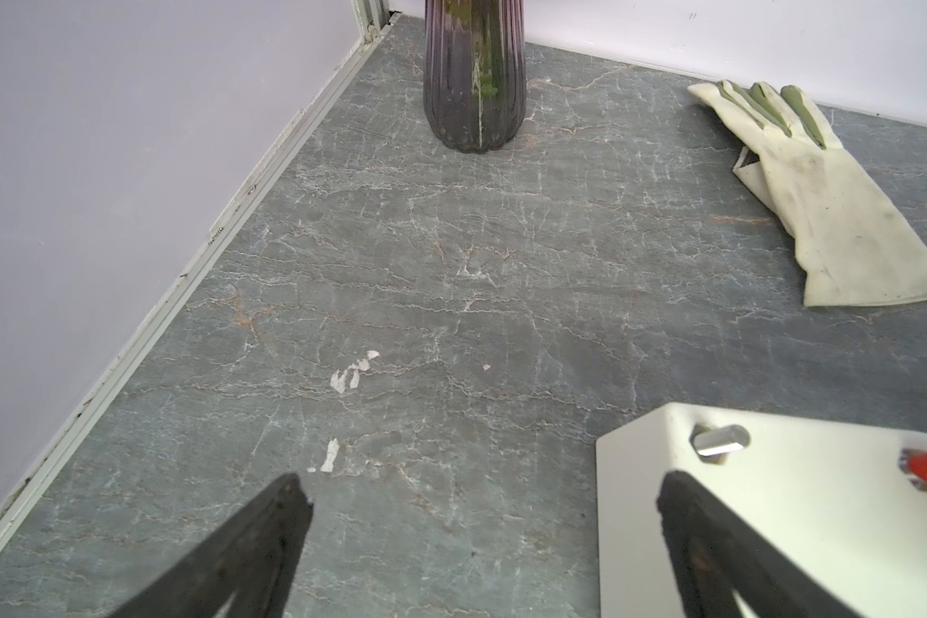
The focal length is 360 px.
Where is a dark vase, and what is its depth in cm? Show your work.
Position in the image: (475, 85)
Edge pixels: (424, 61), (524, 61)
Size in the image = 524 - 424 = 100 px
Real size ≈ 8.8 cm
Depth = focal length * real size / size in the image = 360 * 8.8 / 100 = 31.7 cm
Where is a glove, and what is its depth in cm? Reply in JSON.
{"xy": [864, 256], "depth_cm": 30.5}
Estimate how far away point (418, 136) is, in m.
0.381
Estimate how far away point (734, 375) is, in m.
0.269
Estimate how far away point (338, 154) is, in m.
0.370
